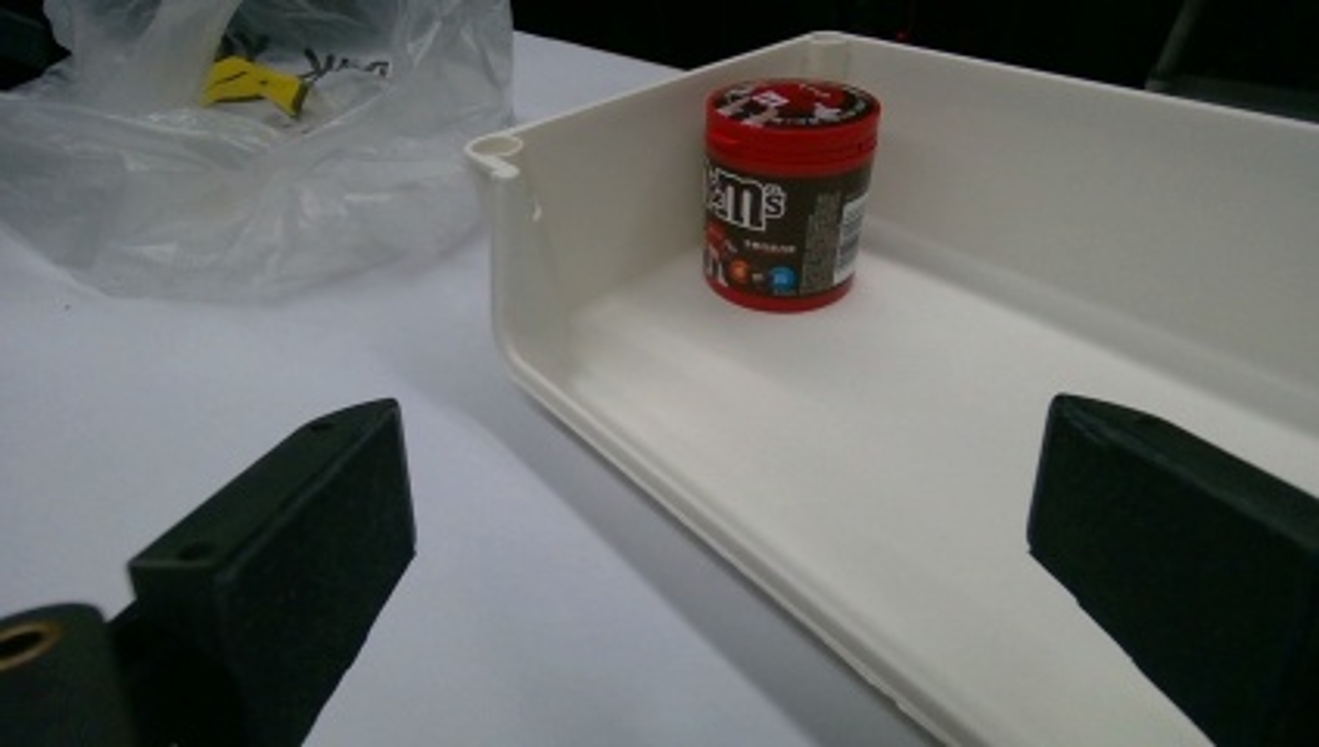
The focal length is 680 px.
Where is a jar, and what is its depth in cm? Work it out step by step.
Pixel: (791, 194)
Edges: (788, 310), (794, 80)
Size in the image = sqrt((794 - 788)**2 + (310 - 80)**2) = 230 px
Real size ~ 8.9 cm
Distance from the camera = focal length * real size / size in the image = 680 * 8.9 / 230 = 26.3 cm
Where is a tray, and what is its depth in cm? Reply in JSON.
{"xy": [514, 154], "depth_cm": 21.9}
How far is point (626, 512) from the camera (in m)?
0.204
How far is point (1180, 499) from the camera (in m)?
0.068
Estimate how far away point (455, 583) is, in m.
0.187
